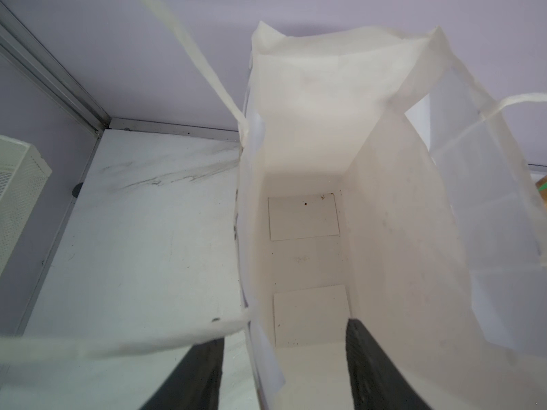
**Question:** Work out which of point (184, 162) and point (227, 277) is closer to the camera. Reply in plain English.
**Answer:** In this photo, of point (184, 162) and point (227, 277), the one closer to the camera is point (227, 277).

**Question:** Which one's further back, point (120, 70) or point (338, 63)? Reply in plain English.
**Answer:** Of the pair point (120, 70) and point (338, 63), the one farther out is point (120, 70).

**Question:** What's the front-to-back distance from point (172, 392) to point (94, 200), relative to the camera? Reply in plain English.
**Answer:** Relative to the camera, point (94, 200) is deeper than point (172, 392) by 33.3 cm.

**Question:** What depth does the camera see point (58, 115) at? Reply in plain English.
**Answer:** The scene depth at point (58, 115) is 38.2 cm.

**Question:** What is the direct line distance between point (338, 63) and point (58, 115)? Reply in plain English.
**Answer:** From point (338, 63) to point (58, 115) it is 44.9 cm.

